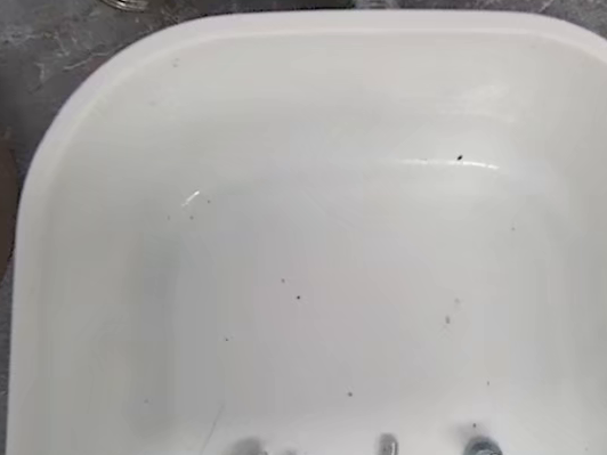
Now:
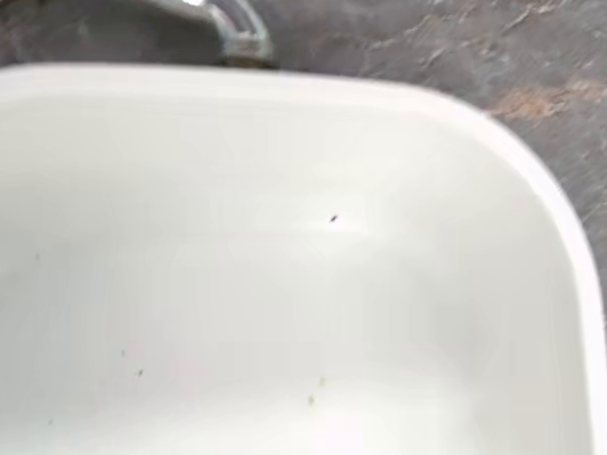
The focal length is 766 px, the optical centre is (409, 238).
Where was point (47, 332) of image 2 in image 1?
[219, 264]
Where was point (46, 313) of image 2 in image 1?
[217, 247]
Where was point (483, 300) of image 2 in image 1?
[603, 219]
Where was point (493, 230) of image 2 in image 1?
out of view
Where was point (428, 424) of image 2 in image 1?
[556, 340]
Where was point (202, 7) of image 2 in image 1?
out of view
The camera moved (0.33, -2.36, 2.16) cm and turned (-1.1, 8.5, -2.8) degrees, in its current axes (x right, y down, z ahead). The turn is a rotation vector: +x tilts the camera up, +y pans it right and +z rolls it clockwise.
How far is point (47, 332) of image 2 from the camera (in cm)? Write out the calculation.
In image 1: (219, 264)
Lens distortion: small
With the camera's turn undone = (219, 264) rotated by (1.1, -8.5, 2.8) degrees = (92, 238)
Shift in y = 238 - 332 = -94 px
Pixels from centre = 238 - 238 = 0 px
Depth = (focal length * move down - pixels from centre * move ahead) / shift = (766 * (-2.36) - 0 * 2.16) / (-94) = (-1807.76 - 0) / (-94) = -1807.76 / (-94) = 19.2 cm
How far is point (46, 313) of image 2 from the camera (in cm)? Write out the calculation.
In image 1: (217, 247)
Lens distortion: small
With the camera's turn undone = (217, 247) rotated by (1.1, -8.5, 2.8) degrees = (91, 220)
Shift in y = 220 - 313 = -93 px
Pixels from centre = 220 - 238 = -18 px
Depth = (focal length * move down - pixels from centre * move ahead) / shift = (766 * (-2.36) - (-18) * 2.16) / (-93) = (-1807.76 - (-38.88)) / (-93) = -1768.88 / (-93) = 19.0 cm
